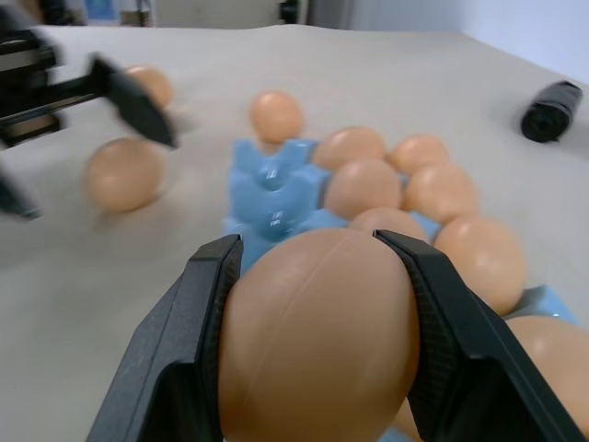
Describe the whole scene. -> A black gripper holds a brown, egg-shaped object up close to the camera, above a pale tabletop. Behind it is a light blue tray partly filled with similar objects, with a few more lying on the table. Part of another black gripper shows at the left, and a small black cylindrical object lies at the upper right.
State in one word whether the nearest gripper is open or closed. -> Closed
Would you say the egg located at (317,345) or point (136,158) is farther from the camera? -> I'd go with point (136,158).
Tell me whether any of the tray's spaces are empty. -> Yes, some of the tray's spaces are empty.
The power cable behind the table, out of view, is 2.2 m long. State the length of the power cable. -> The power cable is 2.2 m long.
